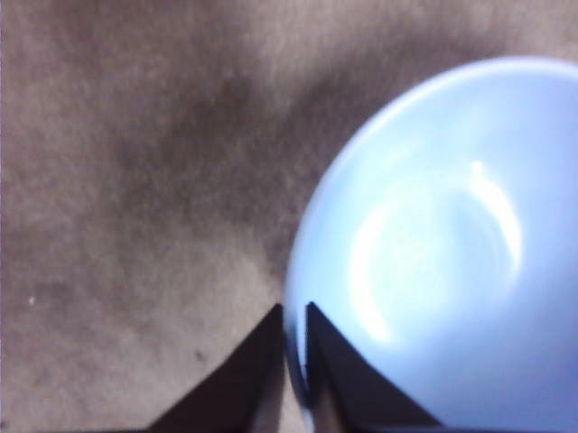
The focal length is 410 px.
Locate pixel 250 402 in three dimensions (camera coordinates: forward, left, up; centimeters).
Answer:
(7.3, 0.8, -3.3)

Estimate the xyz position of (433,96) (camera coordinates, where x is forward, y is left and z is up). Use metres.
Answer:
(0.117, -0.039, 0.034)

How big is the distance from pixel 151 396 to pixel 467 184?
146 millimetres

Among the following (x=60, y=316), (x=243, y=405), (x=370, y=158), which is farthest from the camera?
(x=60, y=316)

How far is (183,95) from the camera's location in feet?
0.506

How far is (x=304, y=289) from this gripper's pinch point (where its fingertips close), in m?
0.008

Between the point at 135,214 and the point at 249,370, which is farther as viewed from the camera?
the point at 135,214

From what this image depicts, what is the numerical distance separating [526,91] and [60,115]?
0.155 metres

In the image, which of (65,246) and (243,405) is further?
(65,246)

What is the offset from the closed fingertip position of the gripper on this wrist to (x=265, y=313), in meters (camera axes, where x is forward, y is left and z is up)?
(0.041, 0.013, -0.009)

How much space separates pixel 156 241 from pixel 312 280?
0.064 m

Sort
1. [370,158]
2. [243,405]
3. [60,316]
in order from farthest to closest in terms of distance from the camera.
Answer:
[60,316], [370,158], [243,405]

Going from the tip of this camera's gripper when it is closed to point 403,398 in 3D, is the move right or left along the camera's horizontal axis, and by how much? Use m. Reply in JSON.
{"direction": "right", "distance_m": 0.018}

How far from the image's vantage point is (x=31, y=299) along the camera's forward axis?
15.1 centimetres

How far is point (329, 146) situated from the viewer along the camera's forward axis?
0.538 ft

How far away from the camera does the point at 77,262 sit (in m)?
0.152

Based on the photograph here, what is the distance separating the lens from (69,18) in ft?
0.480

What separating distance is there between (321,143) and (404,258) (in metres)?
0.055

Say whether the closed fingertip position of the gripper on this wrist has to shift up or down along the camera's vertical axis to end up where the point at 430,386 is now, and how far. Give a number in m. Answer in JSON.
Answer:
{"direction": "down", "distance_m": 0.033}

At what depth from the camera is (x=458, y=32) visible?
0.167 meters

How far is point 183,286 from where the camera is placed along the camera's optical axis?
159 mm

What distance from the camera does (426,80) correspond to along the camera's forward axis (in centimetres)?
16.7

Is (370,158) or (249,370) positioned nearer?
(249,370)

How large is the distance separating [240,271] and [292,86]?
0.076 meters

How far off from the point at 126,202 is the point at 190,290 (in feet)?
0.134

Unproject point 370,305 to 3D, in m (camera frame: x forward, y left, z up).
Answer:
(0.157, -0.029, -0.034)

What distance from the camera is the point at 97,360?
0.156m
